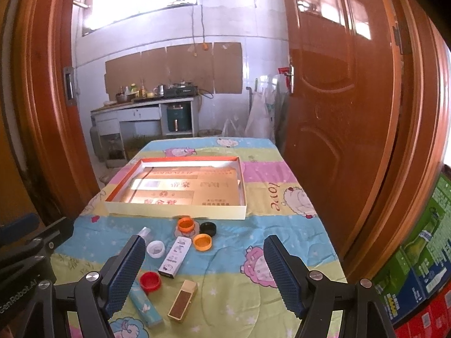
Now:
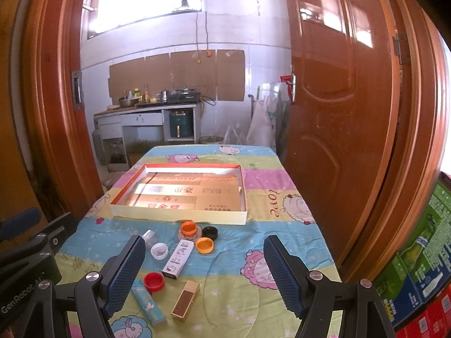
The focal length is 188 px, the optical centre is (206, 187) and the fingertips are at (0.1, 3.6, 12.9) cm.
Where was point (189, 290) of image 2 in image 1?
[187, 290]
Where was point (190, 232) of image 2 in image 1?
[187, 228]
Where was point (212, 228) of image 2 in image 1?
[210, 224]
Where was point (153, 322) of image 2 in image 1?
[150, 324]
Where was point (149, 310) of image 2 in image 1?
[145, 312]
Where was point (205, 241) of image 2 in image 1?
[203, 237]
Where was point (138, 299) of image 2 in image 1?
[134, 300]
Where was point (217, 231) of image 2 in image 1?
[215, 227]
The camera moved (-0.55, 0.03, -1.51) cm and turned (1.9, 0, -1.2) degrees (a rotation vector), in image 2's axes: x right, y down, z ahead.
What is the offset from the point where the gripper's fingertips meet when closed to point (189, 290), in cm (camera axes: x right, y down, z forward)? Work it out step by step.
Same point in image 1: (187, 290)
Lens distortion: too large to triangulate
Estimated depth ~ 22.9 cm
Right of the camera ~ -2.2 cm
Down from the camera ~ 14.1 cm
Offset = (right, down, depth) - fingertips = (-2.2, 14.1, 22.9) - (0.1, 3.6, 12.9) = (-2.3, 10.5, 10.0) cm
Between the fingers? no
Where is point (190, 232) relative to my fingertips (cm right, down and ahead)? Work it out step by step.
Same point in image 1: (187, 228)
Lens distortion: small
With the camera's turn undone = (187, 228) rotated by (-1.9, 0, 1.2) degrees = (186, 234)
Parallax in x = 186 - 190 = -4 px, too small to triangulate
Estimated depth ~ 34.1 cm
Right of the camera = (x - centre x) * depth / focal length = (190 - 206) * 34.1 / 188 = -2.9 cm
Down from the camera = (y - centre y) * depth / focal length = (232 - 187) * 34.1 / 188 = 8.2 cm
Offset = (right, down, depth) - fingertips = (-2.9, 8.2, 34.1) - (0.1, 3.6, 12.9) = (-3.0, 4.6, 21.2) cm
Between the fingers? no
